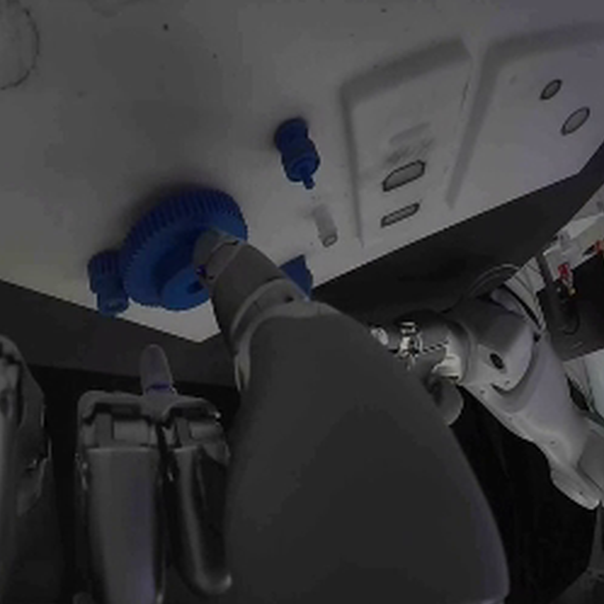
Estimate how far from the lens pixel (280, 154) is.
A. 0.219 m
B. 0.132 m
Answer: B
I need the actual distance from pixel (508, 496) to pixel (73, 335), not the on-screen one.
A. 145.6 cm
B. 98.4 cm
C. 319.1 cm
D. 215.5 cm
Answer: A
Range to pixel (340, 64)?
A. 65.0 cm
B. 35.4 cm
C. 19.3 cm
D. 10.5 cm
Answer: D
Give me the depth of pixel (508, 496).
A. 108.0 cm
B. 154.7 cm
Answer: A
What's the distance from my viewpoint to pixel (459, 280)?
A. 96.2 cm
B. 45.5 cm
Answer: B
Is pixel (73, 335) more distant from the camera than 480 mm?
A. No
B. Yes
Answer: A
